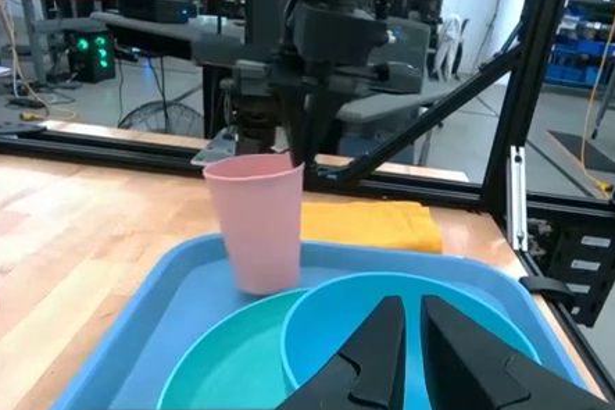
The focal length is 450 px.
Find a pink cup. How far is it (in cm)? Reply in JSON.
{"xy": [256, 184], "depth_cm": 34.7}
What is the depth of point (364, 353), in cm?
7.5
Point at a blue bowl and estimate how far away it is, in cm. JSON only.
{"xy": [332, 309], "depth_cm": 30.0}
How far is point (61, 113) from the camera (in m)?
3.306
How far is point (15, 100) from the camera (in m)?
3.460
